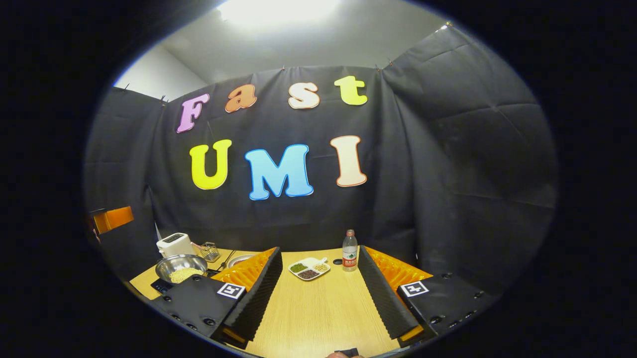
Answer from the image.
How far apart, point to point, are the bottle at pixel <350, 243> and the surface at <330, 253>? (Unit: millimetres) 259 millimetres.
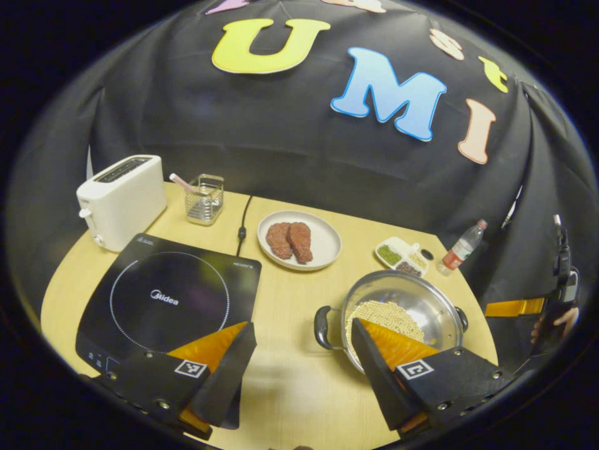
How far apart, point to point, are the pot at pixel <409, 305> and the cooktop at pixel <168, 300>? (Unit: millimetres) 462 millimetres.
